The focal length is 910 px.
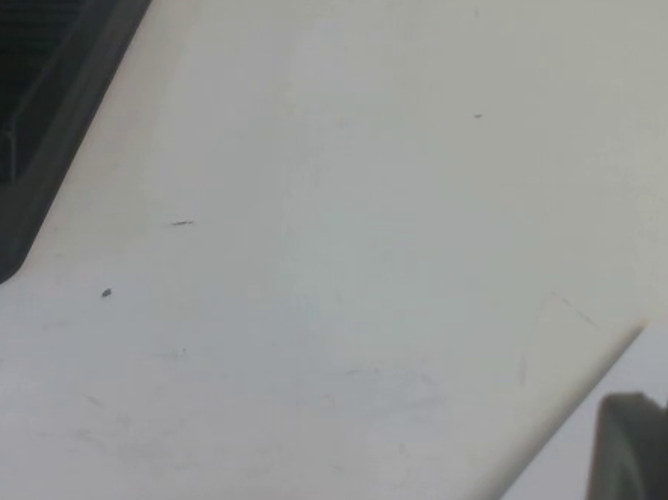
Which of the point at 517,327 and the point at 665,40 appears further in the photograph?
the point at 665,40

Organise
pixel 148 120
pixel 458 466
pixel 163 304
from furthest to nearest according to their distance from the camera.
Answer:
pixel 148 120, pixel 163 304, pixel 458 466

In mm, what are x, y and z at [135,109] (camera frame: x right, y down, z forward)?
(-96, -68, 444)

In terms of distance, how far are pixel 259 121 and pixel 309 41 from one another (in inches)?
3.09

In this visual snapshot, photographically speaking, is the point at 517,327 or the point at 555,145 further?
the point at 555,145

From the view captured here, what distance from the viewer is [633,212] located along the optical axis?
14.35 inches

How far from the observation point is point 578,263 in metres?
0.34

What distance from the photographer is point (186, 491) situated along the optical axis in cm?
26.8

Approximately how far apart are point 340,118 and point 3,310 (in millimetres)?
178

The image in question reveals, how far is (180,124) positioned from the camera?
43.2cm

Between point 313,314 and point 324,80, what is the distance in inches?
6.63

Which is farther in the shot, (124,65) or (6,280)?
(124,65)

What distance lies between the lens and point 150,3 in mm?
535

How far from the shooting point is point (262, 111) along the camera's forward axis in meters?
0.44

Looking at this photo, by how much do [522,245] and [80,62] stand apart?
231 millimetres

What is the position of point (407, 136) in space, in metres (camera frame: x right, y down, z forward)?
(0.033, -0.051, 0.416)

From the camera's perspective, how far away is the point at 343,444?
279mm

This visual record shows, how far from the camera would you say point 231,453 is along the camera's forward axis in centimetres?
27.8

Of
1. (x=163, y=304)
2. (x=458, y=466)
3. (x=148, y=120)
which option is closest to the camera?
(x=458, y=466)

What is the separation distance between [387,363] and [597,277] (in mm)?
88

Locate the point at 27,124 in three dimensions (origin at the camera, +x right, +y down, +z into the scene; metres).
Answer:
(-0.128, -0.052, 0.382)

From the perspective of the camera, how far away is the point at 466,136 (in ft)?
1.35

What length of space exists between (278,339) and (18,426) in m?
0.09
